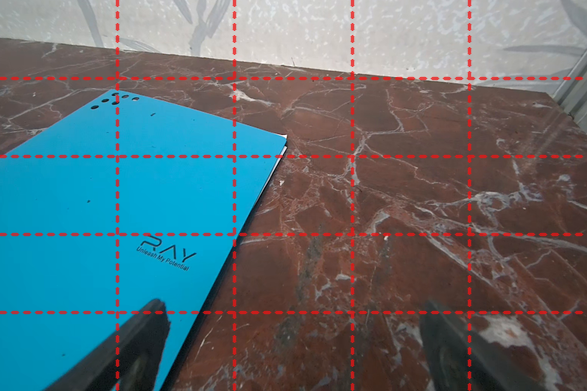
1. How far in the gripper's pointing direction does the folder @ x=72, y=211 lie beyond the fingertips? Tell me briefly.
I'd say 11.6 centimetres.
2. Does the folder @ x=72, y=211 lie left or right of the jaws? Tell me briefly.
Left, that's it.
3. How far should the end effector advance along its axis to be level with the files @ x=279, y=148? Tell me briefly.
The files @ x=279, y=148 is 19.1 centimetres ahead.
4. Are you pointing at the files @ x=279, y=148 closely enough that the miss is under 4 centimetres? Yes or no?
Yes.
